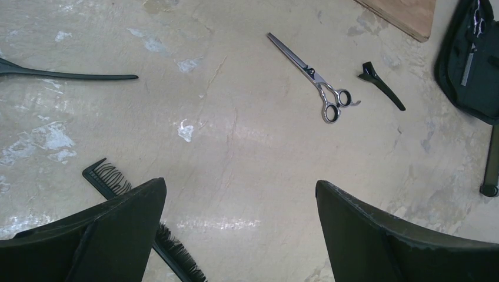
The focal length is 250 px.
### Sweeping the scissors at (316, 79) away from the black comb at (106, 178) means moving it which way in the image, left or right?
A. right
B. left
A. right

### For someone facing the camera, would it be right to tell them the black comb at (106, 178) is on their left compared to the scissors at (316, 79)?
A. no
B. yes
A. no

